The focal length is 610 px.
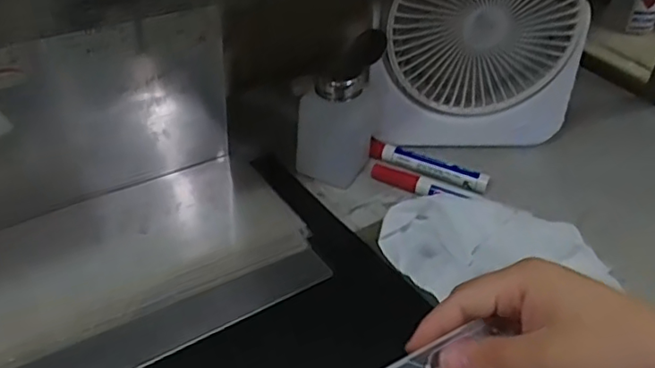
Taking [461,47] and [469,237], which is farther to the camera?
[461,47]

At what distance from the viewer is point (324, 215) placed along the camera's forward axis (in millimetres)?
503

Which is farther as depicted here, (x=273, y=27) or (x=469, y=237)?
(x=273, y=27)

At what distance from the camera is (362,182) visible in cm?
53.9

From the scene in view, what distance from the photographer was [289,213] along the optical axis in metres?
0.50

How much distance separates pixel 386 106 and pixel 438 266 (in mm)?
174

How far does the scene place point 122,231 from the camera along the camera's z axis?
47.1 centimetres

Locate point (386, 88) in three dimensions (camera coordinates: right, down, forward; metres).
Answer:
(0.054, -0.087, 0.554)

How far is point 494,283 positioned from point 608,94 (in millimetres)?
414

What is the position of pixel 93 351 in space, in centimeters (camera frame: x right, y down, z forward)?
(-15.0, 10.7, 38.7)

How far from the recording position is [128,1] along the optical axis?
277mm

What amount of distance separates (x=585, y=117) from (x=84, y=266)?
0.49m

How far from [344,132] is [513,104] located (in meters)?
0.17

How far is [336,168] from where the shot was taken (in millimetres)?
526

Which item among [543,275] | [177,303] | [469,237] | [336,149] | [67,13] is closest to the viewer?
[67,13]

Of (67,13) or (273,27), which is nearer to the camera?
(67,13)

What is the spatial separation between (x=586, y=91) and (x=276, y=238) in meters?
0.40

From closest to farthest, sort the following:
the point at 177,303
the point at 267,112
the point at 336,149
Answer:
the point at 177,303, the point at 336,149, the point at 267,112

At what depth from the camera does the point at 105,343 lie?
0.39 meters

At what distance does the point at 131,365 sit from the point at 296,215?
0.18m

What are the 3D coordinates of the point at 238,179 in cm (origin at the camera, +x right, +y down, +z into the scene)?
(-7.7, -0.4, 52.6)

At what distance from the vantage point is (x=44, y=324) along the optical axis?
0.40 metres

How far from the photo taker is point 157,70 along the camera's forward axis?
483mm
